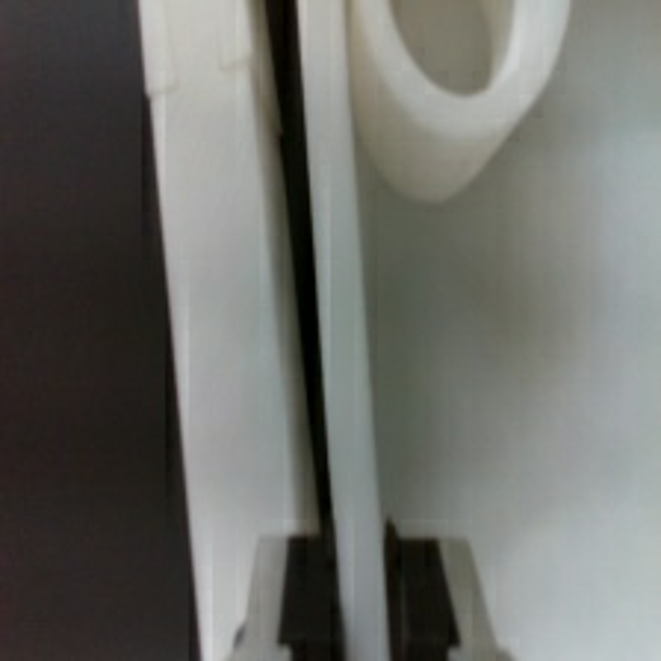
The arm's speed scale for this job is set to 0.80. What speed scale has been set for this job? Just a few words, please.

A speed scale of 0.80

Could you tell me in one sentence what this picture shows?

It's a blurry close-up of pale, smooth surfaces and long upright edges, with a dark area on the left, a rounded piece with an oval opening at the top, and dark-padded gripper fingers at the bottom.

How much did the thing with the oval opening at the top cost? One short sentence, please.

I can't tell its price from a photo.

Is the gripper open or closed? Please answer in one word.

Closed

If you measured straight from the slab near [509, 414] to the spot at [565, 66] with a ruler, what would you get?

about 3.7 centimetres

